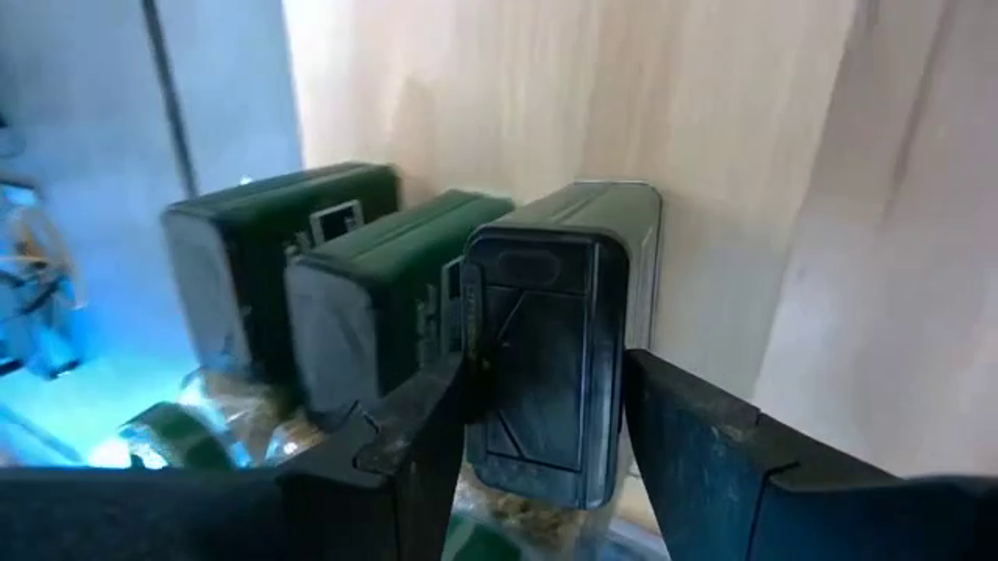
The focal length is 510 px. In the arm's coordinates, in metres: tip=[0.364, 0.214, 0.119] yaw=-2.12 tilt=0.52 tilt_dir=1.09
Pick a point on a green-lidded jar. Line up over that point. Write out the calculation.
Green-lidded jar: at (554, 334)
Going straight down, the gripper lands at: (549, 372)
Error right in the picture ≈ 0.004 m
Error up in the picture ≈ 0.016 m
Picture right, in the arm's axes = (cos(yaw), sin(yaw)) = (cos(-2.12), sin(-2.12)) = (-0.522, -0.853)
Picture up, in the arm's axes = (-sin(yaw), cos(yaw)) = (0.853, -0.522)
Move = error right × picture right + error up × picture up = 0.004 × (-0.522, -0.853) + 0.016 × (0.853, -0.522) = (0.012, -0.012) m
Goal = tip + move = (0.364, 0.214) + (0.012, -0.012) = (0.376, 0.202) m
Distance to move = √(0.012² + (-0.012)²) = 0.017 m
Lined up before moving (within 0.02 m)? 0.017 < 0.02, so yes
